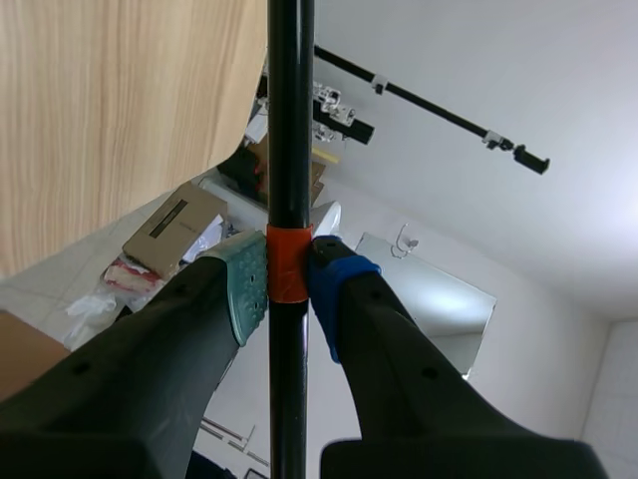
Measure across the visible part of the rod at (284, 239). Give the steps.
Real size ≈ 1.2 cm
Endpoints: (266, 239), (309, 239)
Size in pixels = 309 − 266 = 43 px
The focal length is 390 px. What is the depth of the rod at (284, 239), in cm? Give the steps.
Depth = focal length × real size / size in pixels = 390 × 1.2 / 43 = 10.9 cm
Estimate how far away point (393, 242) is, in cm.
248.4
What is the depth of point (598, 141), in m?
1.356
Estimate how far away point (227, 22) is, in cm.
33.8
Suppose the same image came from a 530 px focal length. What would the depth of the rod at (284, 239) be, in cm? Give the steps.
Depth = focal length × real size / size in pixels = 530 × 1.2 / 43 = 14.8 cm
